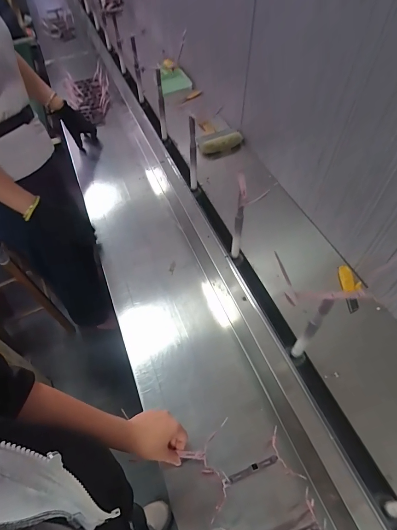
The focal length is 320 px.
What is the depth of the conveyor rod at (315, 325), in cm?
49.8
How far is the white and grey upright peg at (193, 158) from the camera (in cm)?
77.4
